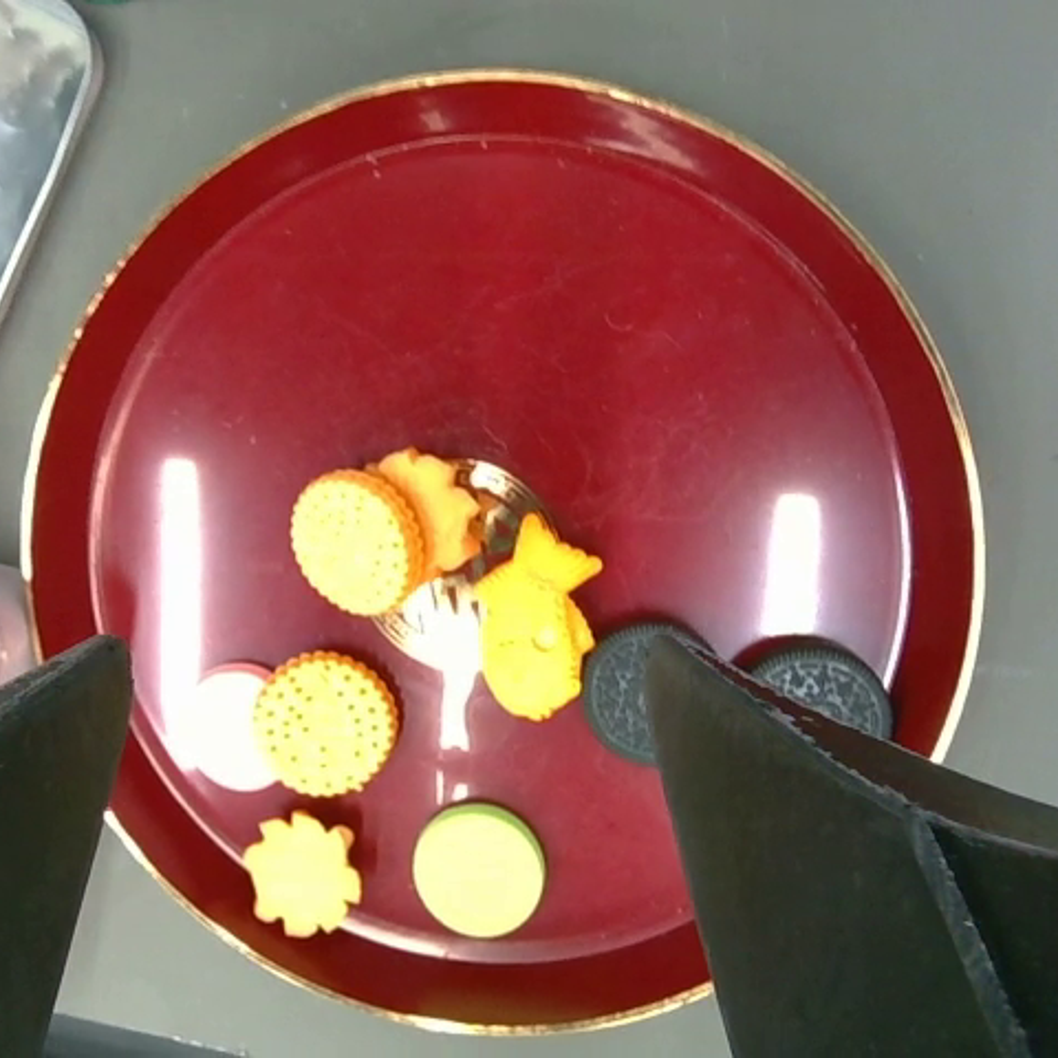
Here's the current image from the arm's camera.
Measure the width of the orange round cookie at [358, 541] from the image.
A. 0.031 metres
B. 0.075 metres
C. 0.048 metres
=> C.
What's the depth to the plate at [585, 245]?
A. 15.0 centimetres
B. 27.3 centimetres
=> B.
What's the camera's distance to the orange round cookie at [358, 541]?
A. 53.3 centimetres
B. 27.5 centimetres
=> B.
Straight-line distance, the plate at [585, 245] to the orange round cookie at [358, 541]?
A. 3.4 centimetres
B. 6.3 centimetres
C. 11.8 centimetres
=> C.
